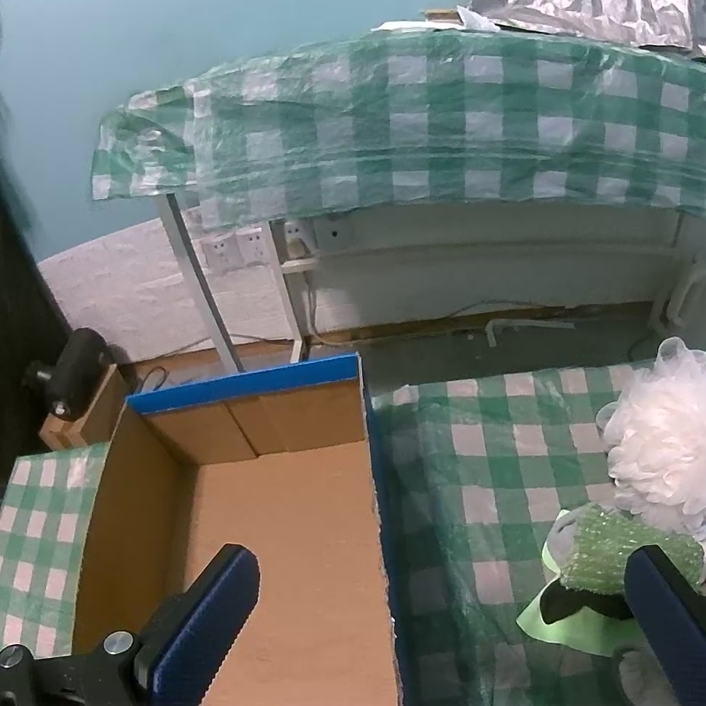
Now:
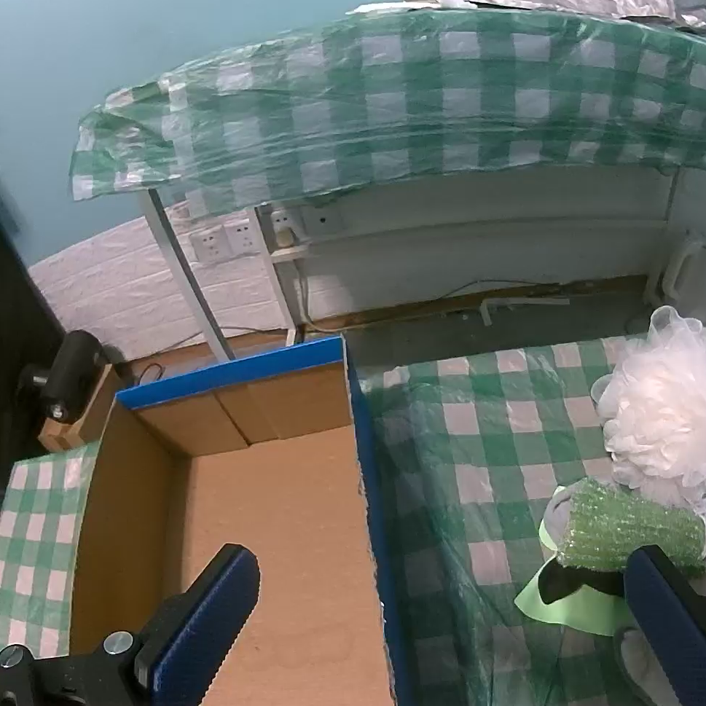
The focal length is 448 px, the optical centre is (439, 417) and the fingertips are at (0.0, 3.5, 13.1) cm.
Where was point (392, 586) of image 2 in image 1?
[397, 602]
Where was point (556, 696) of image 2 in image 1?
out of view
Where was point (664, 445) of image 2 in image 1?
[667, 473]
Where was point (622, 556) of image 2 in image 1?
[623, 575]
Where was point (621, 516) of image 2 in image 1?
[623, 541]
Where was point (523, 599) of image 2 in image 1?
[525, 619]
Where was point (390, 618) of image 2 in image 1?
[399, 633]
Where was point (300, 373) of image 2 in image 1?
[313, 388]
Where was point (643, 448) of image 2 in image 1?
[646, 475]
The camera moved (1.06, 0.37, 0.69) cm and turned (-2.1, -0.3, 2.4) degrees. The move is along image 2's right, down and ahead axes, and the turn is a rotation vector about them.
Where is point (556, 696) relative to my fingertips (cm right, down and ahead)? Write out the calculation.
Match in image 1: out of view, so can't triangulate
Depth ~ 26.3 cm
Right of the camera ~ 8.2 cm
Down from the camera ~ 19.7 cm
Offset = (right, down, depth) - fingertips = (8.2, 19.7, 26.3) - (0.0, 3.5, 13.1) = (8.2, 16.2, 13.2) cm
Between the fingers? no
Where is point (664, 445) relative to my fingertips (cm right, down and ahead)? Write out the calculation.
Match in image 1: (667, 473)
Lens distortion: too large to triangulate
Depth ~ 31.5 cm
Right of the camera ~ 17.4 cm
Down from the camera ~ 2.2 cm
Offset = (right, down, depth) - fingertips = (17.4, 2.2, 31.5) - (0.0, 3.5, 13.1) = (17.4, -1.3, 18.4) cm
Between the fingers? no
